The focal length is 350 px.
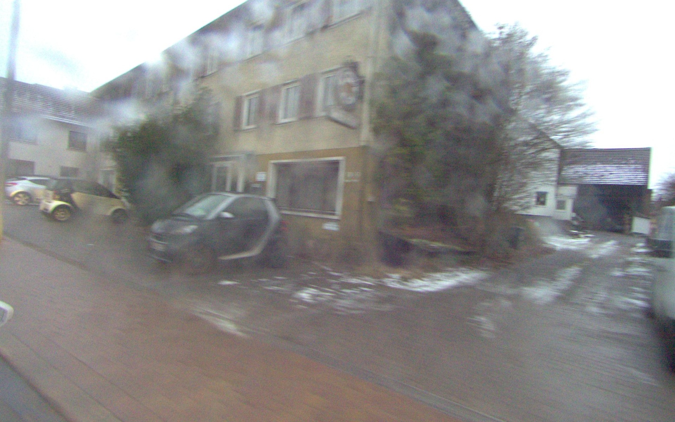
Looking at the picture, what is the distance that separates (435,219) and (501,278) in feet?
8.20

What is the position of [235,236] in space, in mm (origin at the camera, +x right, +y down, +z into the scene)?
(-2002, 289, 6698)

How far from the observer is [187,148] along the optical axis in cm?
1191

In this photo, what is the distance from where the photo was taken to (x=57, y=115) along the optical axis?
2753cm

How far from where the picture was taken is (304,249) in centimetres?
989

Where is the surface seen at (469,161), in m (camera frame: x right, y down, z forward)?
(4.23, -1.82, 11.24)

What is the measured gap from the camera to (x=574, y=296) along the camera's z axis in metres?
7.65

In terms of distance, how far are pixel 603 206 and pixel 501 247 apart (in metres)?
40.4

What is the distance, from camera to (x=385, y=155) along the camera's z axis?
9076mm

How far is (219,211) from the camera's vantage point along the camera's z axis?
6539 millimetres

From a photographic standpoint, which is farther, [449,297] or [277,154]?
[277,154]

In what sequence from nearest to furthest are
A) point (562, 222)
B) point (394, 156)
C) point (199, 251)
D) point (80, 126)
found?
point (199, 251)
point (394, 156)
point (80, 126)
point (562, 222)

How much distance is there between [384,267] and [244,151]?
6.89m

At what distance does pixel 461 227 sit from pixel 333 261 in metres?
4.81

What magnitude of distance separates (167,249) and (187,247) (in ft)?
1.61

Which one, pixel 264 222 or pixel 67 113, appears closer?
pixel 264 222

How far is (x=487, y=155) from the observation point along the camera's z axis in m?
10.3

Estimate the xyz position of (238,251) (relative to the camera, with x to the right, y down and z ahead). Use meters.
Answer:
(-1.99, 0.59, 6.84)

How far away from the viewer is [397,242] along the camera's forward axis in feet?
32.7

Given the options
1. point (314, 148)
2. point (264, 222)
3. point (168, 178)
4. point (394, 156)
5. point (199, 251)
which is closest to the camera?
point (199, 251)

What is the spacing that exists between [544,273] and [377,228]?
5.75 metres

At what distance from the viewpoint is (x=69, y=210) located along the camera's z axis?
1231 centimetres

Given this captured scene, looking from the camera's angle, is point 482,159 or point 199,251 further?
point 482,159
